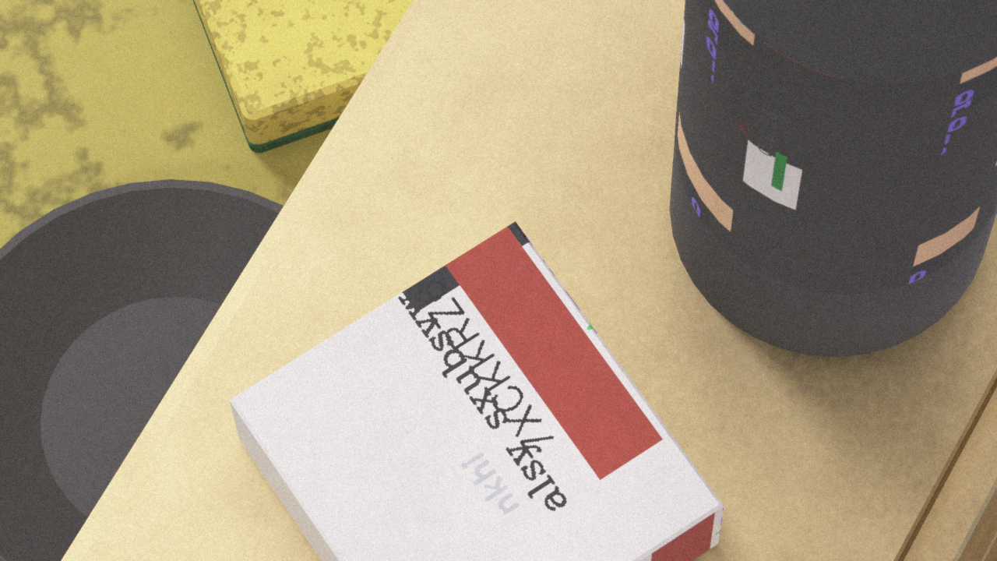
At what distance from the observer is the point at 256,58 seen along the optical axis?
45.45 inches

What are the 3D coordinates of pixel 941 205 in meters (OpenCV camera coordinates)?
(0.094, -0.016, 0.735)

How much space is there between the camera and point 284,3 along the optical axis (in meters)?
1.162

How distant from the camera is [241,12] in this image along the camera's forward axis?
1.161 m

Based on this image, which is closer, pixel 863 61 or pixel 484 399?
pixel 863 61

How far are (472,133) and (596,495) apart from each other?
109 millimetres

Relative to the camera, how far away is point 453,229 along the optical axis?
0.823 m

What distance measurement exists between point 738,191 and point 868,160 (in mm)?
48

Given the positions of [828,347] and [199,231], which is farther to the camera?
[199,231]

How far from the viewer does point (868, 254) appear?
0.751 m

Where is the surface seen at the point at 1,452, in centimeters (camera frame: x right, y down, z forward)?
(-16.1, 5.6, 112.4)

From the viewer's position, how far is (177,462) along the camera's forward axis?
802 mm

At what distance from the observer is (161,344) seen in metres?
1.145

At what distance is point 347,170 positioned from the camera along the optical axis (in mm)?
829

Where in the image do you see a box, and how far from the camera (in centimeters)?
(475, 430), 77.3 centimeters

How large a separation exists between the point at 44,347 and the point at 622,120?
0.363 metres

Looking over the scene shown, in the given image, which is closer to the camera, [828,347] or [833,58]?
[833,58]

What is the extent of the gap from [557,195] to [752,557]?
0.100 meters
